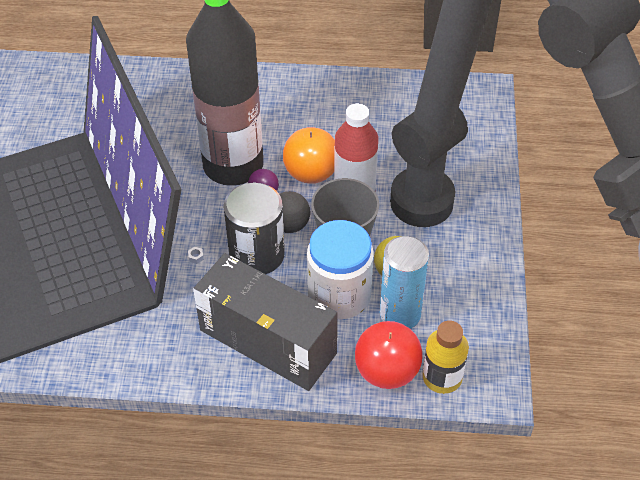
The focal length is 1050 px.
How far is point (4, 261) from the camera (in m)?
1.385
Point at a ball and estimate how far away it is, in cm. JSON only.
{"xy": [294, 211], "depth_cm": 138.8}
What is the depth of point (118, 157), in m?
1.387
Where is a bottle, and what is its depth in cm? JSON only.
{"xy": [356, 147], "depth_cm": 136.6}
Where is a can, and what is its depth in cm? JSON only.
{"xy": [403, 280], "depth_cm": 124.1}
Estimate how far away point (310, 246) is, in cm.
127.5
